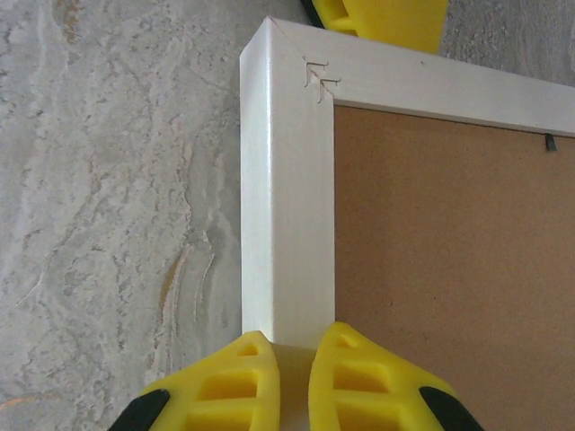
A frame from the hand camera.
For the TCP to aim directly at the brown board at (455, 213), the required in-plane correction is 0.06 m right and 0.02 m up.
The range from the camera to the brown board is 0.13 m.
